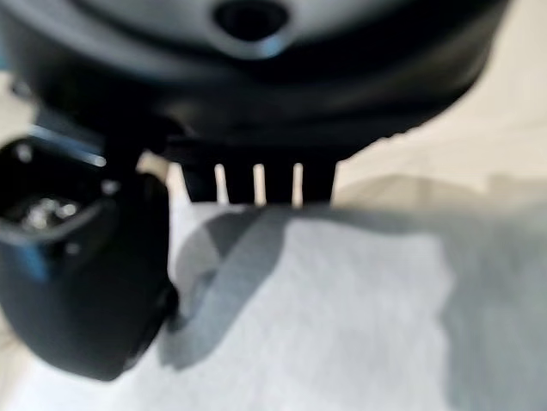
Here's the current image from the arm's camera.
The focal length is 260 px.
Looking through the camera, the surface at (353, 97) is about 6 cm away.
The range from the camera to the surface at (123, 270) is 8 cm.
The surface at (122, 305) lies at roughly 8 cm from the camera.
The picture puts the surface at (108, 326) at a depth of 8 cm.
